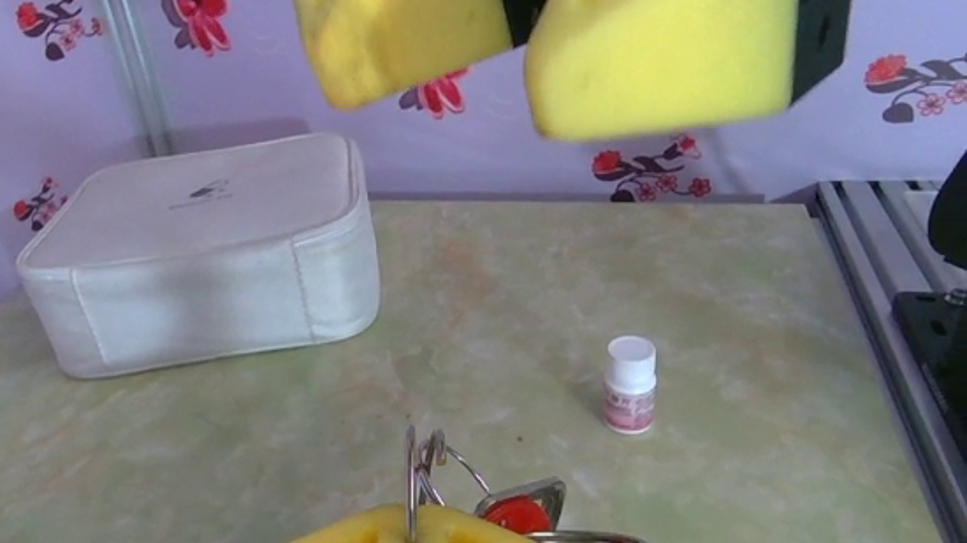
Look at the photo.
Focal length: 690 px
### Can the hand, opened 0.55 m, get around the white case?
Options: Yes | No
Yes

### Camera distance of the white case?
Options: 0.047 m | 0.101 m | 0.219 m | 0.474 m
0.474 m

